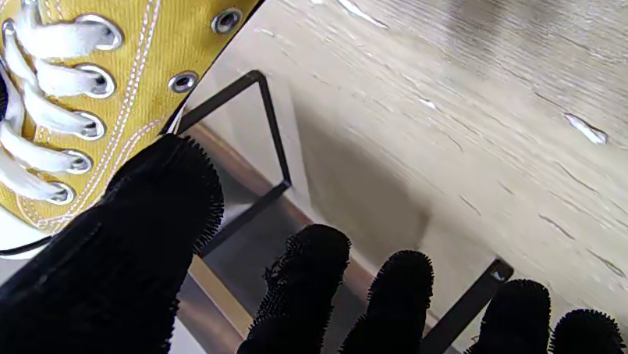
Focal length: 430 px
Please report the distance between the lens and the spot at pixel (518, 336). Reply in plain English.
From where the picture was taken, the spot at pixel (518, 336) is about 10.9 centimetres away.

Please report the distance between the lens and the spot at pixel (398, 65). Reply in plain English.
From where the picture was taken, the spot at pixel (398, 65) is about 25.0 centimetres away.

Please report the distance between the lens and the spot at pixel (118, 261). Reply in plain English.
From where the picture was taken, the spot at pixel (118, 261) is about 6.6 centimetres away.

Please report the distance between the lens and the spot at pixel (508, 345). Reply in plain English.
From where the picture was taken, the spot at pixel (508, 345) is about 10.7 centimetres away.

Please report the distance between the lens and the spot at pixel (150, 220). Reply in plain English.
From where the picture was taken, the spot at pixel (150, 220) is about 7.3 centimetres away.

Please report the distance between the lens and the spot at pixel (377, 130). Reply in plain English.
From where the picture was taken, the spot at pixel (377, 130) is about 31.4 centimetres away.

